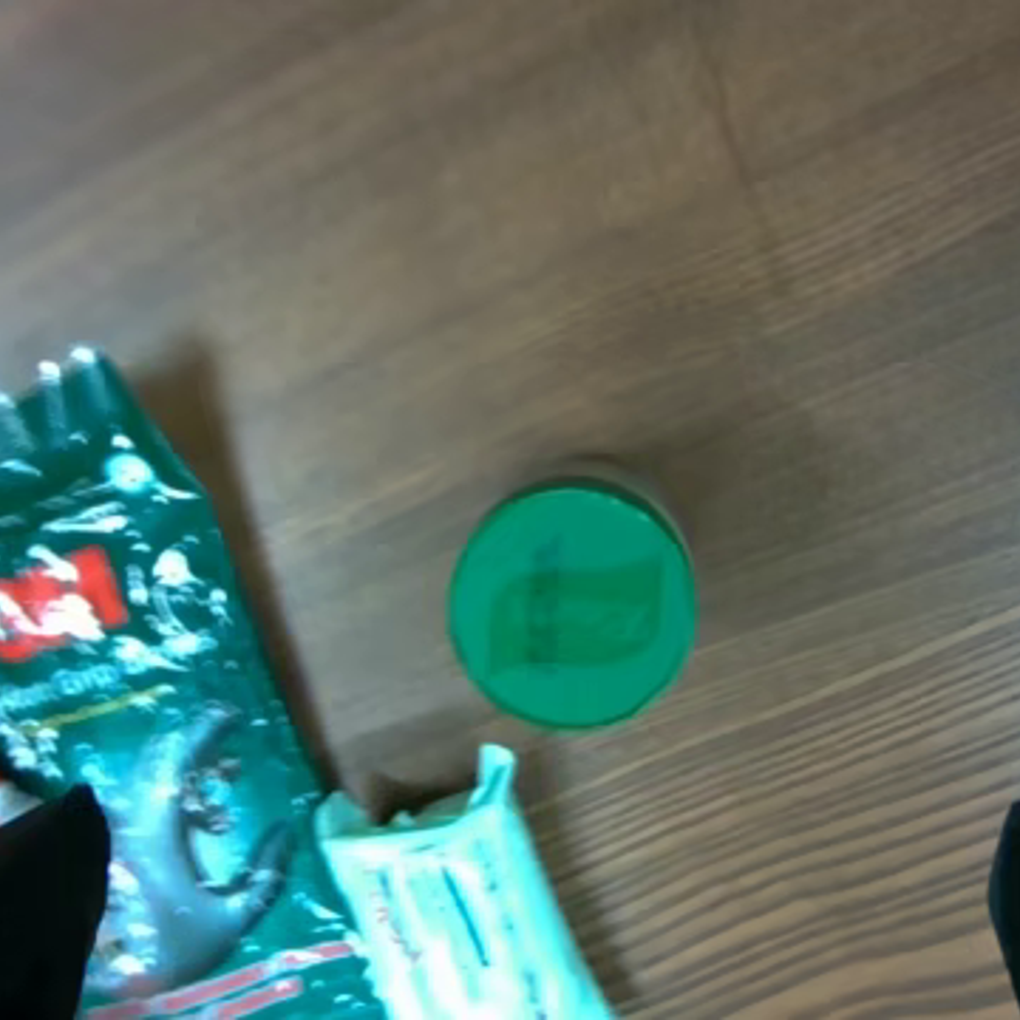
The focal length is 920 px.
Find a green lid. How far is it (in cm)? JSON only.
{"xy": [573, 590], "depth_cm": 24.1}
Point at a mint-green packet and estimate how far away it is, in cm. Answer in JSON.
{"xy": [21, 508], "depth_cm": 32.5}
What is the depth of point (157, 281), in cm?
32.8
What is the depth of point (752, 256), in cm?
30.6
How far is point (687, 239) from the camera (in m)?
0.308
